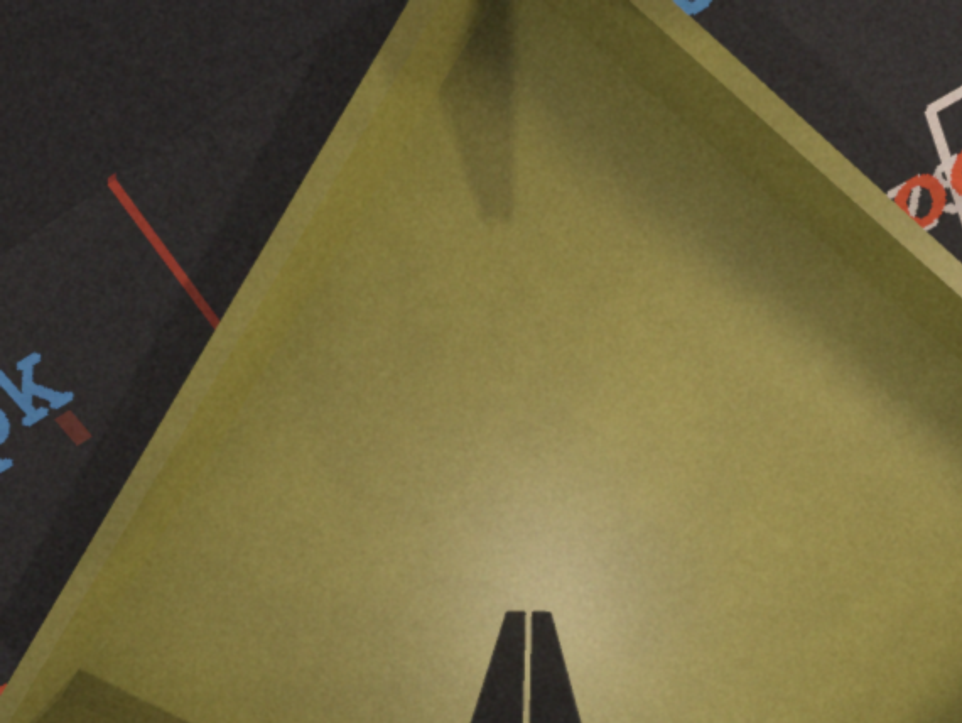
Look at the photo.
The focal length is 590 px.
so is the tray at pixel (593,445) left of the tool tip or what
No
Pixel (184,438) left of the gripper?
Yes
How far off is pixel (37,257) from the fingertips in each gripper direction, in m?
left 0.14; up 0.06; forward 0.08
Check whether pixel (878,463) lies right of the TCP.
Yes
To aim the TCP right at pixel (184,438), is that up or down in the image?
up
